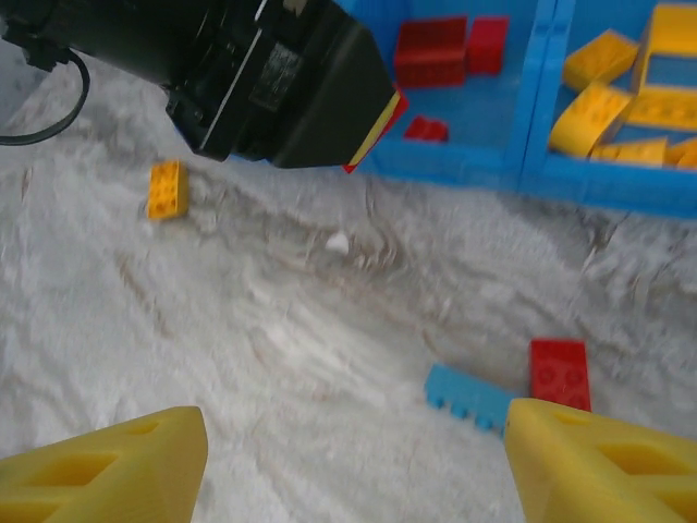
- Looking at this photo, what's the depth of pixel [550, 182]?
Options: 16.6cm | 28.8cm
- 28.8cm
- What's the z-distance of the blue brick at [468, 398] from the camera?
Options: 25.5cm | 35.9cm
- 25.5cm
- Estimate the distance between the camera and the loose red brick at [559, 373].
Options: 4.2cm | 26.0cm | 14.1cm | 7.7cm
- 26.0cm
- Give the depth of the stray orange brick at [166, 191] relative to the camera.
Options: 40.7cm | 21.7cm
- 40.7cm
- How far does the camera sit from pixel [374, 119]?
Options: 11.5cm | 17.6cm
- 17.6cm
